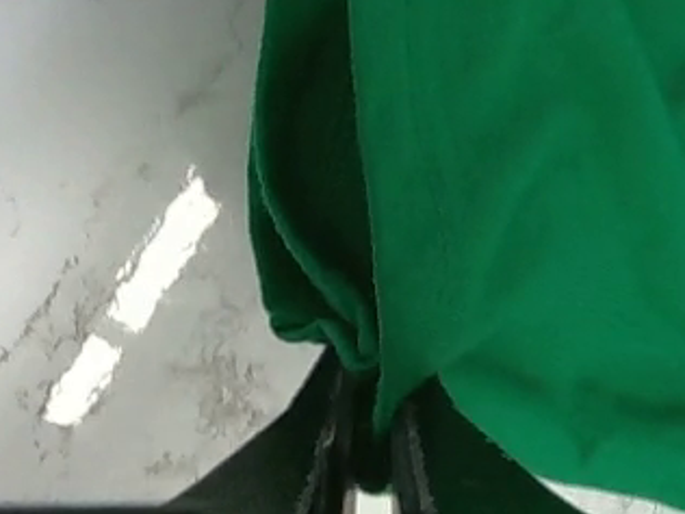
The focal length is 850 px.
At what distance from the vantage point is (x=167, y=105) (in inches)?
7.71

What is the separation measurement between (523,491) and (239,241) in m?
0.14

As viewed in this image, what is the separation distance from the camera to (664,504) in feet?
0.96

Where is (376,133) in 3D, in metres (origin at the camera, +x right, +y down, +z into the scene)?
(0.007, -0.024, 0.166)

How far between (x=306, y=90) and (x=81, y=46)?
52 mm

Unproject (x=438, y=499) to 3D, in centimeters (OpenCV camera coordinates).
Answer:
(0.9, 2.3, 8.1)

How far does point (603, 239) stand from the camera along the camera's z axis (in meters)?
0.23

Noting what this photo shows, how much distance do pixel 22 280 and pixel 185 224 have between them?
0.04m

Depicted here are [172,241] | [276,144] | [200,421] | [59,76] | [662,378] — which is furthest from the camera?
[662,378]

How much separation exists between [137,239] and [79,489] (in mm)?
74

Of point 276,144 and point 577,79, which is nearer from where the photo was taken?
point 276,144

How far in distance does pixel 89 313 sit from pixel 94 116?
0.05 metres

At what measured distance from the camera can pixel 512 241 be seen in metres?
0.22

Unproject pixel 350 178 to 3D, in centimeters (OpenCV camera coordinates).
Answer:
(0.2, -1.6, 17.1)

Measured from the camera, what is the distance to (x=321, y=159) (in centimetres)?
17.0

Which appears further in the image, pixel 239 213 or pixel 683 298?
pixel 683 298

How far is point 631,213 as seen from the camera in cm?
23.1

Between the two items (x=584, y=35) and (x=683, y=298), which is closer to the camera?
(x=584, y=35)

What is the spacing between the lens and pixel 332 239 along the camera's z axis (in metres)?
0.16

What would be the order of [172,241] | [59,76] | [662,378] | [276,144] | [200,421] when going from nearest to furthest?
[276,144]
[59,76]
[172,241]
[200,421]
[662,378]

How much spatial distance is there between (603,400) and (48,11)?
0.19 meters

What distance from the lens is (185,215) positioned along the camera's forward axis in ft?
0.68

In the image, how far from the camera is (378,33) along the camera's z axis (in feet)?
0.56
